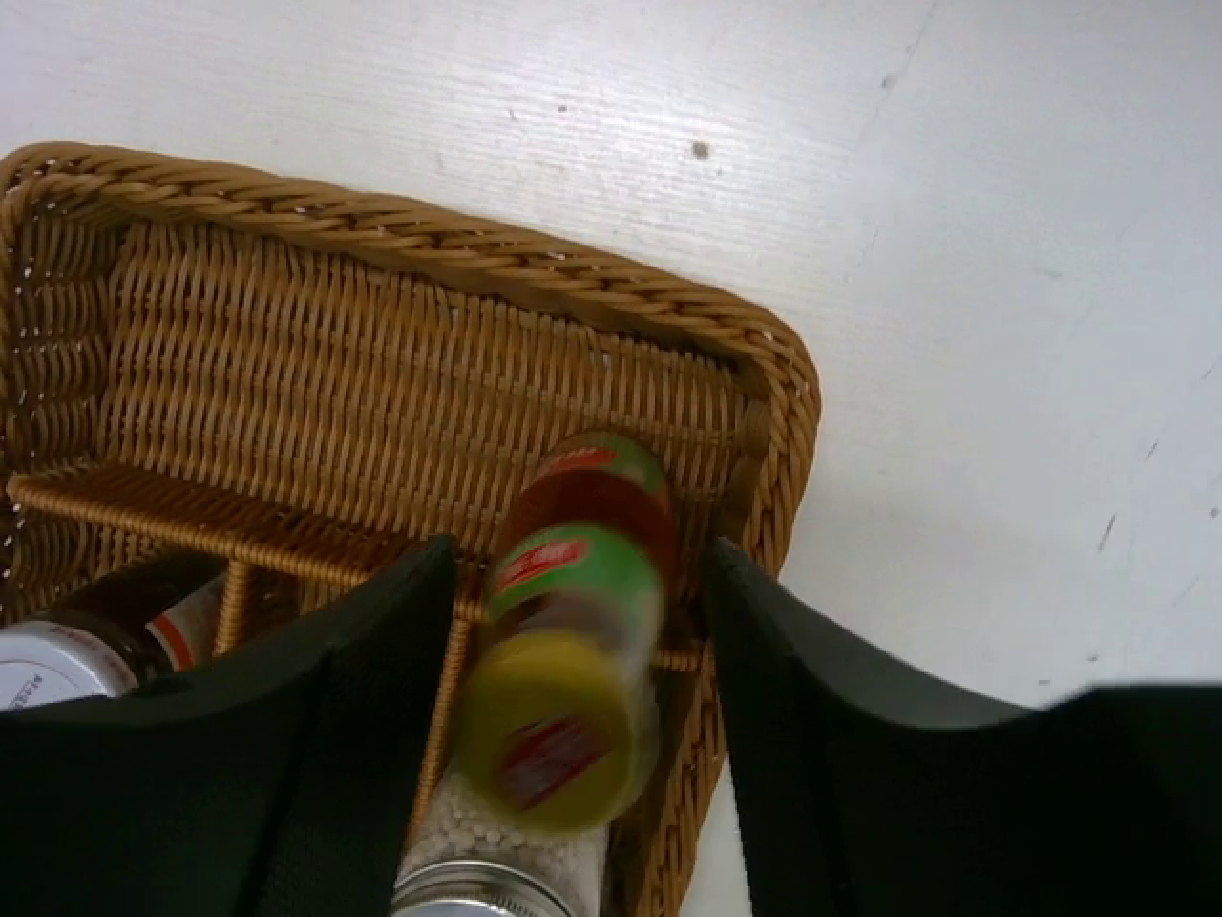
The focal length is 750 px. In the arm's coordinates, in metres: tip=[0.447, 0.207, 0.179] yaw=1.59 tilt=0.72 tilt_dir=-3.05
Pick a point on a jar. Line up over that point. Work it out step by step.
Jar: at (138, 625)
Going straight down, the gripper lands at: (606, 487)
Error right in the picture ≈ -0.166 m
Error up in the picture ≈ -0.057 m
Picture right, in the arm's axes = (cos(yaw), sin(yaw)) = (cos(1.59), sin(1.59)) = (-0.019, 1.000)
Picture up, in the arm's axes = (-sin(yaw), cos(yaw)) = (-1.000, -0.019)
Move = error right × picture right + error up × picture up = -0.166 × (-0.019, 1.000) + (-0.057) × (-1.000, -0.019) = (0.060, -0.165) m
New position = tip + move = (0.447, 0.207) + (0.060, -0.165) = (0.507, 0.042) m
Distance to move = √(0.060² + (-0.165)²) = 0.176 m
Already lined up (within 0.02 m)? 0.176 ≥ 0.02, so no
